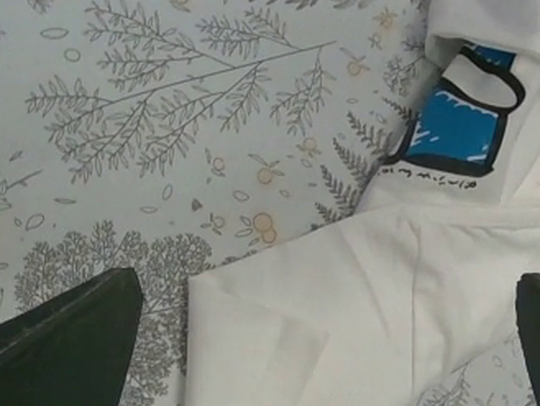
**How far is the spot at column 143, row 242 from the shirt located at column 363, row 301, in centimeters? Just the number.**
11.8

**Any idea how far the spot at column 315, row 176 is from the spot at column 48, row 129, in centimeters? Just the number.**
13.8

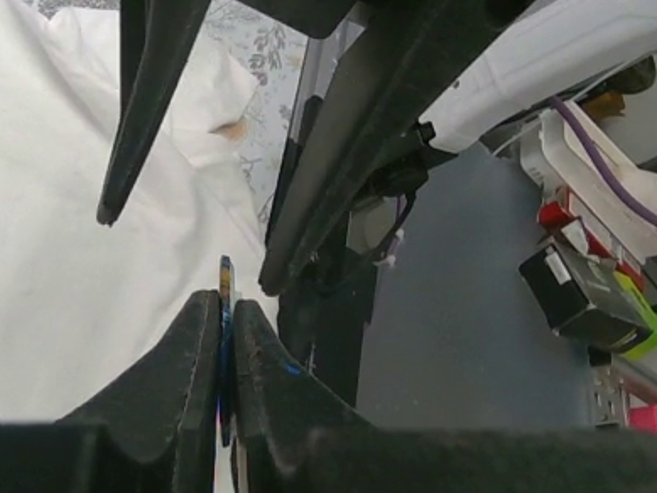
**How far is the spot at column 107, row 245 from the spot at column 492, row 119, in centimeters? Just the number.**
30.0

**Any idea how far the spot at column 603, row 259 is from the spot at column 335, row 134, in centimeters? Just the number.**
84.5

